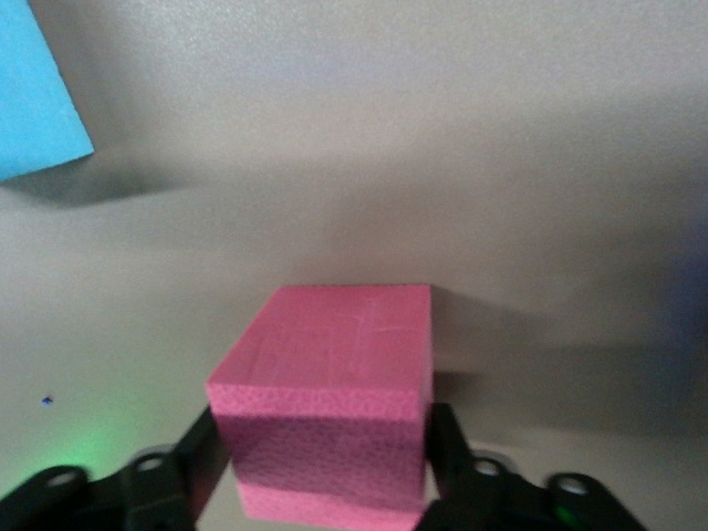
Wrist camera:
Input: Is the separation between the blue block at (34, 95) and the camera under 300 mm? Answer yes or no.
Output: yes
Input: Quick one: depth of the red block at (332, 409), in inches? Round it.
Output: about 4 in
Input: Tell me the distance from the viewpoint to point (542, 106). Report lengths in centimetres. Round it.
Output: about 12 cm
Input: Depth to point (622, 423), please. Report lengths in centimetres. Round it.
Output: about 17 cm
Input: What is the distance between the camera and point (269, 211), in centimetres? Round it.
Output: about 16 cm
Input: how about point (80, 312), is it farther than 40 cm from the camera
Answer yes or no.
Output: no
